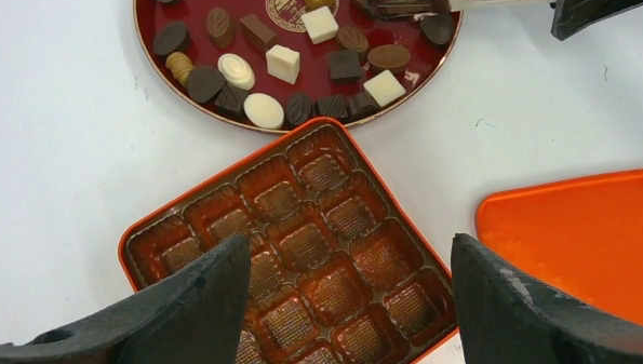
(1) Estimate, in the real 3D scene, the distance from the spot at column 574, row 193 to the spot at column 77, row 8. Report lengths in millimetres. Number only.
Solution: 488
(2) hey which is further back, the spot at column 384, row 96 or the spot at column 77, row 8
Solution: spot at column 77, row 8
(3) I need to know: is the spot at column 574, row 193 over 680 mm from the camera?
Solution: No.
